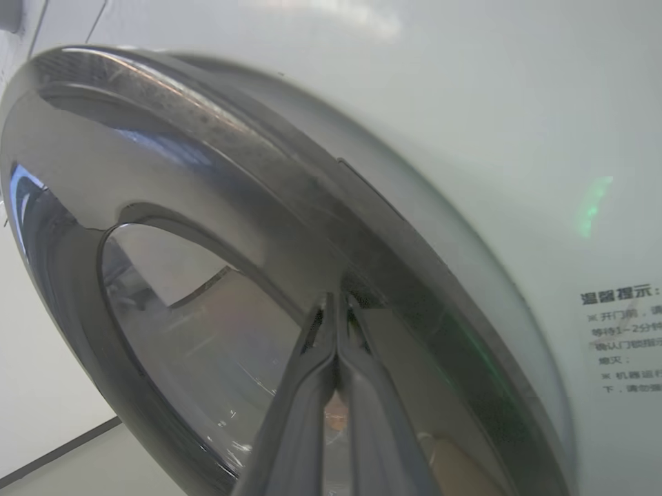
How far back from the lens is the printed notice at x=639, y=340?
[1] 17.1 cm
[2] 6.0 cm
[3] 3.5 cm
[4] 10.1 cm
4
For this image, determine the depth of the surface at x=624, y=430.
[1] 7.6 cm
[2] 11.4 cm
2
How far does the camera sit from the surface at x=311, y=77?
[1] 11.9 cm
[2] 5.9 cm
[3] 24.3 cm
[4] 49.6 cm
1
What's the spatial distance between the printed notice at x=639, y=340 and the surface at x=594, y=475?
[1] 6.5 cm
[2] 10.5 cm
1
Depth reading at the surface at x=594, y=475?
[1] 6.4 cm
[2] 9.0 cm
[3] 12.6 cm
3
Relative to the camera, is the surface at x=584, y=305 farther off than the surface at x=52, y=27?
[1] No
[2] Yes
1
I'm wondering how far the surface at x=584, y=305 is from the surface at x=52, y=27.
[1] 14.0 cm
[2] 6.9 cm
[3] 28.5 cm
3
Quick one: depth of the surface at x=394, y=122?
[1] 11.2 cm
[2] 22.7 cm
1
